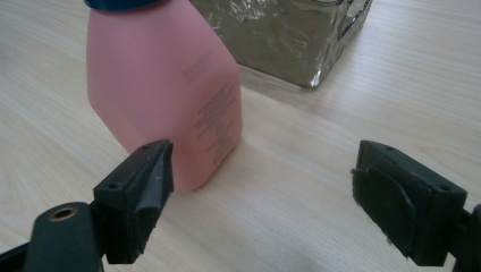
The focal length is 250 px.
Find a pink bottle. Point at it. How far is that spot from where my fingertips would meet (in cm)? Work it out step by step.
Where the fingertips would meet: at (259, 150), depth ≈ 11.2 cm
Pink bottle: at (162, 73), depth ≈ 10.4 cm
Ahead = object depth - fingertip depth = 10.4 - 11.2 = -0.8 cm
Right of the fingertips ≈ -4.2 cm
Down from the fingertips ≈ -3.3 cm
Total distance = √(ahead² + right² + down²) = √((-0.8)² + (-4.2)² + (-3.3)²) = 5.4 cm
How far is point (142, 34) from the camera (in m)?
0.10
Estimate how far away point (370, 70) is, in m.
0.24
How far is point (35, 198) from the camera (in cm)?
17.1
